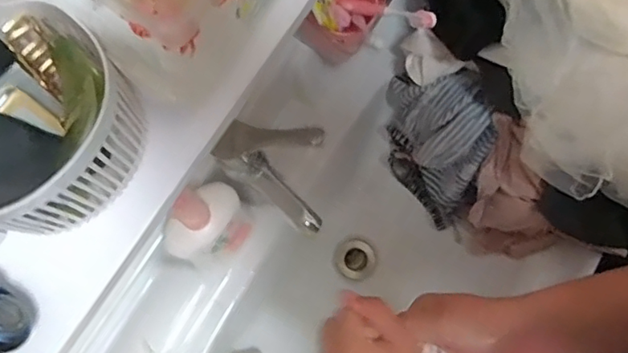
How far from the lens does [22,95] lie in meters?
0.277

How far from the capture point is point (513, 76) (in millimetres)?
557

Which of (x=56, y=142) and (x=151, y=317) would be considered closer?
(x=56, y=142)

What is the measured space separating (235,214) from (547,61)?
360mm

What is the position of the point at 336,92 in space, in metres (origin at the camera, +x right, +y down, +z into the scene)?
(0.034, -0.123, 0.794)

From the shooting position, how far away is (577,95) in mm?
531

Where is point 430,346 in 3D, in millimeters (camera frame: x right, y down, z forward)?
(92, 135, 425)

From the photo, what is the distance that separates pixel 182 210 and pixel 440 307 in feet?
0.850

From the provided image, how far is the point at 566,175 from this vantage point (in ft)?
1.829

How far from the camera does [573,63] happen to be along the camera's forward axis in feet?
1.711

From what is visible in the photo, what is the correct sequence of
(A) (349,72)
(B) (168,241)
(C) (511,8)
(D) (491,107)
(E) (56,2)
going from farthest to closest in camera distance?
(A) (349,72)
(D) (491,107)
(B) (168,241)
(C) (511,8)
(E) (56,2)

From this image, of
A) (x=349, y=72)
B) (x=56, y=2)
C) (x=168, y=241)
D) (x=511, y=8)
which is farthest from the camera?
(x=349, y=72)

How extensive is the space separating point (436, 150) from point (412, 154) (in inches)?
1.63

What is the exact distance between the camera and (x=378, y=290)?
32.34 inches

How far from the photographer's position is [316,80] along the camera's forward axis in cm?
78.3

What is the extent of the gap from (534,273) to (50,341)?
2.099ft

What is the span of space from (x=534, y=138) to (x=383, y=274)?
0.352 meters

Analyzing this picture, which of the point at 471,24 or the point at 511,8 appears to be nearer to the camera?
the point at 511,8

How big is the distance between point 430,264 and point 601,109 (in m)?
0.376

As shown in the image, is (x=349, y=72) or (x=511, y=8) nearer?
(x=511, y=8)

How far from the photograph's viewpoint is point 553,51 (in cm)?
52.5

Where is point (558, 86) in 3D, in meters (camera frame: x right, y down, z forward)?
(0.243, -0.090, 0.537)

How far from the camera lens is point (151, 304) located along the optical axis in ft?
2.168
